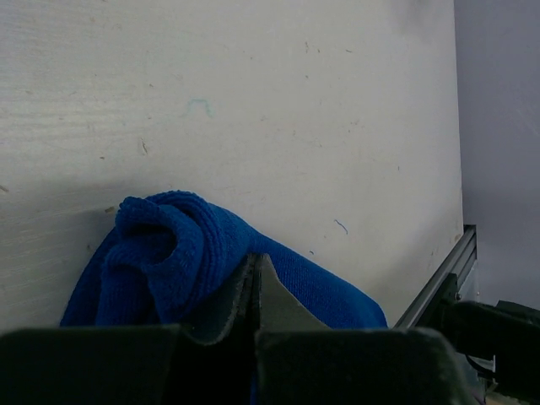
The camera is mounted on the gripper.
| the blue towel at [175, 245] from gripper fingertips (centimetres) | 4.7 |
